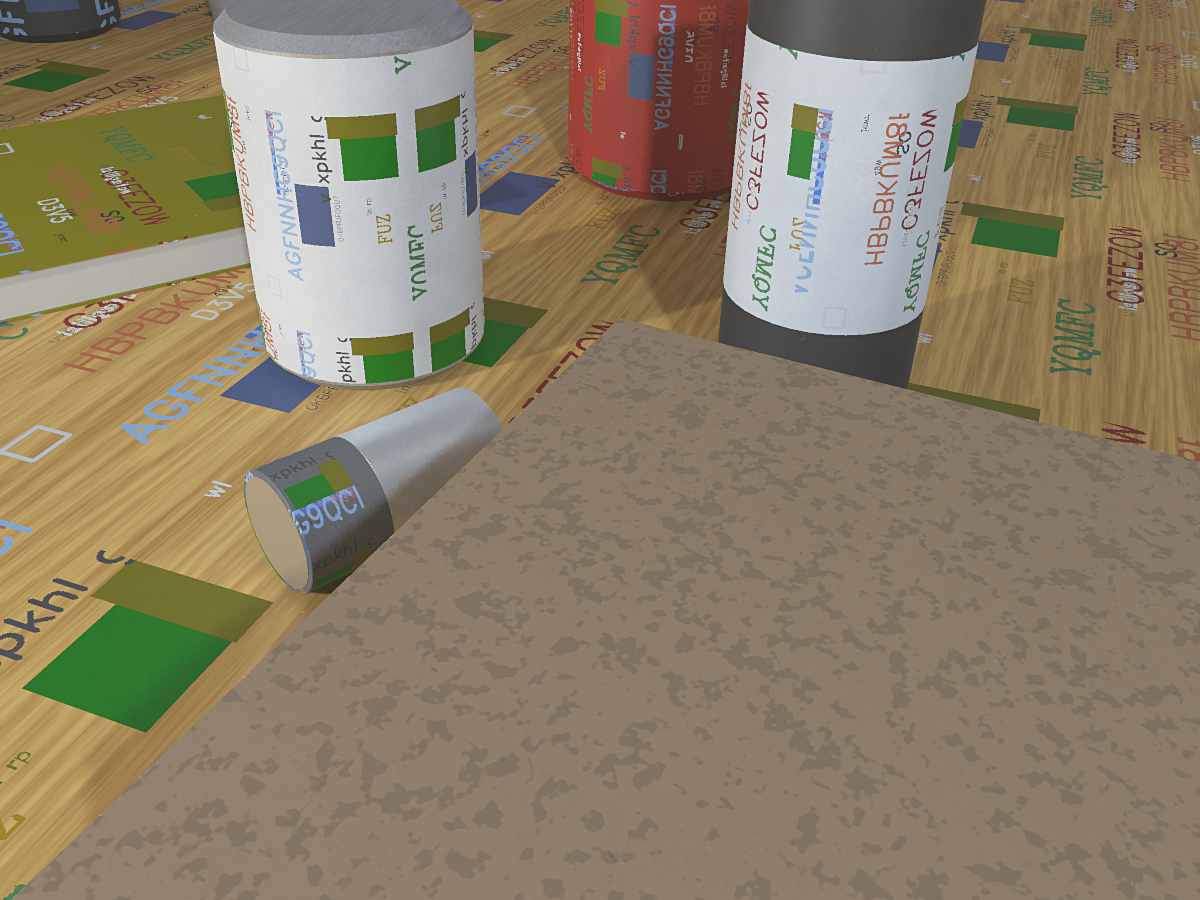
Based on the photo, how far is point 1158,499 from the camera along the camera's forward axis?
0.216 meters

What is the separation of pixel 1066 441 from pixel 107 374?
0.290 m

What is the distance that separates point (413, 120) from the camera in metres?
0.319

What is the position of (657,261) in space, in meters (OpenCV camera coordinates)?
(0.023, -0.074, 0.451)

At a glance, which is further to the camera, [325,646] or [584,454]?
[584,454]

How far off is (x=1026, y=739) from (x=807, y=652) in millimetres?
34

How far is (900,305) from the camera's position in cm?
31.9

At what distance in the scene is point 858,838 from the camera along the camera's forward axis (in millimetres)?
151

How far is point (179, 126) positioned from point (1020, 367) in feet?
1.236

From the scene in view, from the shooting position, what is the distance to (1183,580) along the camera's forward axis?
0.197 m

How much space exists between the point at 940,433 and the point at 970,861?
0.343ft

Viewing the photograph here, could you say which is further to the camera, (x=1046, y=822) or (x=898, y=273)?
(x=898, y=273)

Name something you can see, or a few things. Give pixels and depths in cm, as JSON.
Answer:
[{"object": "battery", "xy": [361, 486], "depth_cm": 27.4}]

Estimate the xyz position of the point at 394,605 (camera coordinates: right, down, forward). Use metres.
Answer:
(-0.034, 0.025, 0.187)

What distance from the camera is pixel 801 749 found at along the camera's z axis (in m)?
0.163

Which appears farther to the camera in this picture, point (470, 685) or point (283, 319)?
point (283, 319)

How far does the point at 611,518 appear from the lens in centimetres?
20.7

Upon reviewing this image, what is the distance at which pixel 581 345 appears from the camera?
0.393 metres
